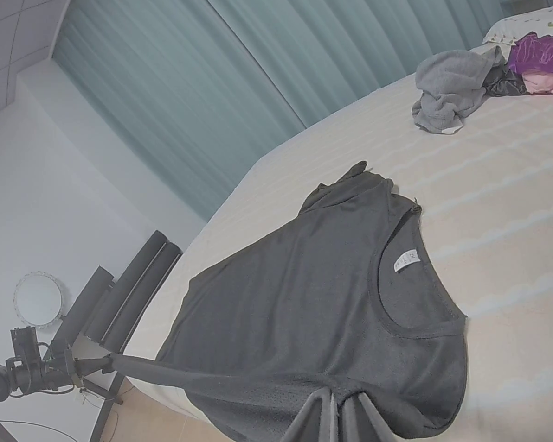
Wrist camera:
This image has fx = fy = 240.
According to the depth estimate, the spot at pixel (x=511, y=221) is 18 cm from the camera.
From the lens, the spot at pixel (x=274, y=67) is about 156 cm away.
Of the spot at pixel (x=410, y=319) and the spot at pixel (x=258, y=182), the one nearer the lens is the spot at pixel (x=410, y=319).
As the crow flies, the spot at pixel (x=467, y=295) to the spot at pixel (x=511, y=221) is 10 cm.
